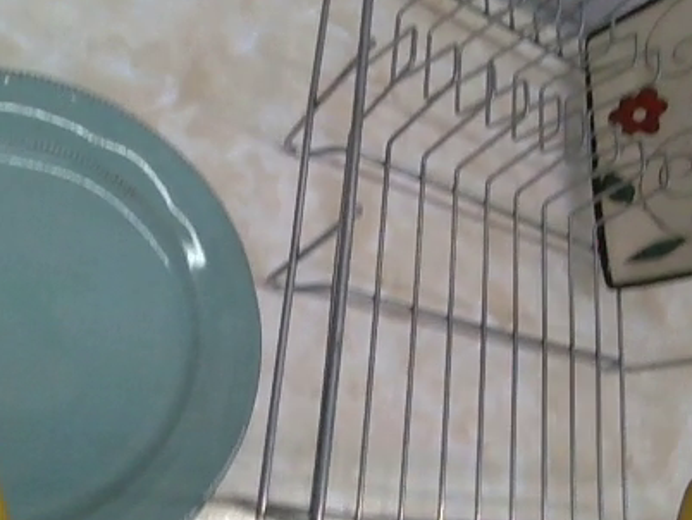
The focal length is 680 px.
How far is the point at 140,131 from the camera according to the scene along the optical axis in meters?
0.32

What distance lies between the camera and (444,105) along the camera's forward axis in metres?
0.47

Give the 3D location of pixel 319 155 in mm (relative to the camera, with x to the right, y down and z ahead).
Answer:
(-16, -61, 399)

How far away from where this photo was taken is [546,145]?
1.683 ft

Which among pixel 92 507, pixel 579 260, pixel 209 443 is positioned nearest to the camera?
pixel 92 507

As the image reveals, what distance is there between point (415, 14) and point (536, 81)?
117 millimetres

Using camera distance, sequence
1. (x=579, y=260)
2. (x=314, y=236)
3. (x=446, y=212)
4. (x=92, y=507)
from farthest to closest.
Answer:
(x=579, y=260), (x=446, y=212), (x=314, y=236), (x=92, y=507)

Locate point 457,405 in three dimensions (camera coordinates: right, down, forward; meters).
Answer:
(0.066, 0.087, 0.407)

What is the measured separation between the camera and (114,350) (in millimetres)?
299

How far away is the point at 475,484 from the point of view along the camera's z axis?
1.311 feet

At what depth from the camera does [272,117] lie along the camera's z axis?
0.39 meters

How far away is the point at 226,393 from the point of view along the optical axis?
313 mm

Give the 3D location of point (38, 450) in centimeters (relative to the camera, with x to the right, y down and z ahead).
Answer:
(-12.5, 7.8, 27.3)

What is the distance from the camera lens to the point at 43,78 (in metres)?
0.30

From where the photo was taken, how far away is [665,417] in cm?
51.2

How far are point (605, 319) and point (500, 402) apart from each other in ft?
0.42

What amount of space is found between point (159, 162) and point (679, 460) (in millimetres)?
434

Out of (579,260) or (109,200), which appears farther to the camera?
(579,260)

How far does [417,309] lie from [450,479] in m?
0.10

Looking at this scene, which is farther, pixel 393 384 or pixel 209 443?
pixel 393 384

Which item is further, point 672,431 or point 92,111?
point 672,431

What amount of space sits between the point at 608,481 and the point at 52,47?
0.43 m

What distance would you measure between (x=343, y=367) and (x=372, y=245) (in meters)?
0.08
